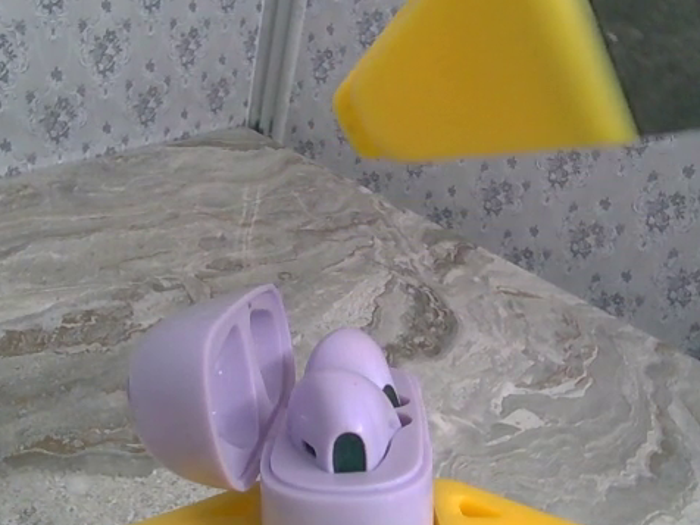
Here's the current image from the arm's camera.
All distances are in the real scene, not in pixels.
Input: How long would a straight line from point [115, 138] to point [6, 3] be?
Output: 7.2 inches.
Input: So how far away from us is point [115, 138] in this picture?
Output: 26.7 inches.
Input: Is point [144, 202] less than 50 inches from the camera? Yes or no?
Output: Yes.
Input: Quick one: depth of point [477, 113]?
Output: 3.4 inches.
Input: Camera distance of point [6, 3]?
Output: 20.4 inches.
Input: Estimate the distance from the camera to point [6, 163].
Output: 22.8 inches.
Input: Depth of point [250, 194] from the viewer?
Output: 25.0 inches.
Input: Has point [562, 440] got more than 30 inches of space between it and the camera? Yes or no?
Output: No.
